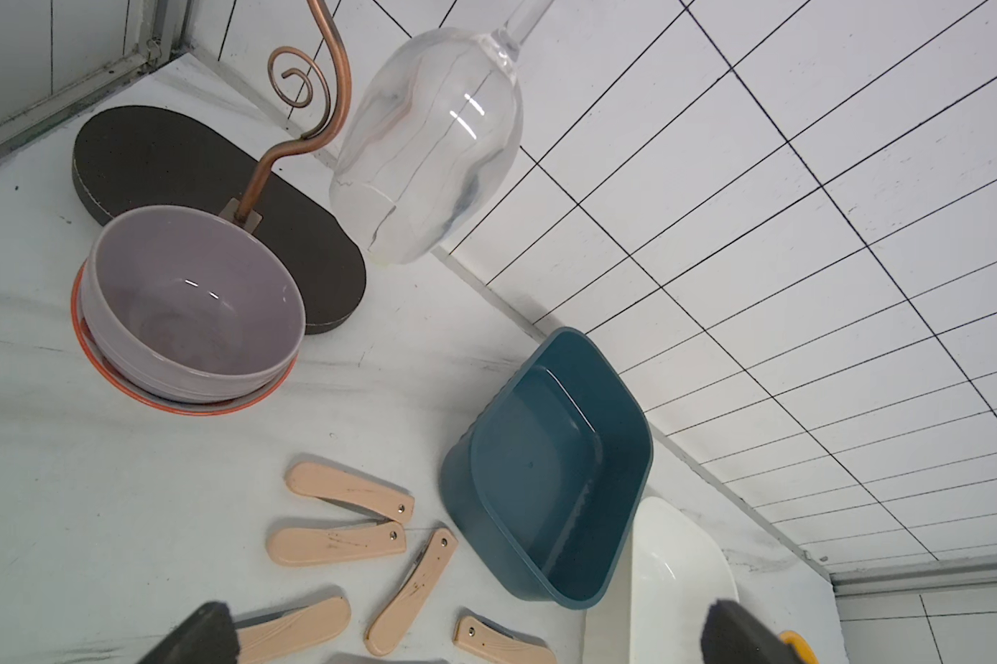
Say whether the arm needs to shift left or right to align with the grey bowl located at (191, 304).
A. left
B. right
A
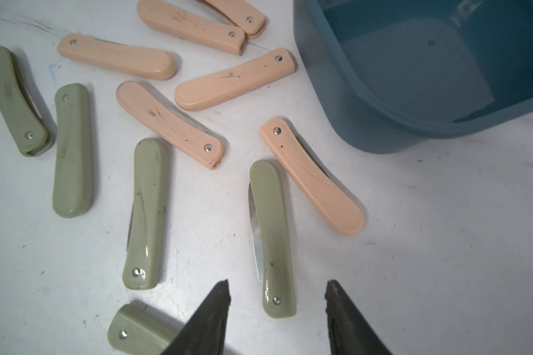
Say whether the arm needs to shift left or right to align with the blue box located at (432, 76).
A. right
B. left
A
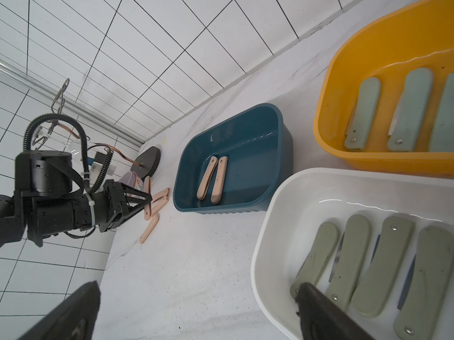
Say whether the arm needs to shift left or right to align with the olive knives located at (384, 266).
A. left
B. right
B
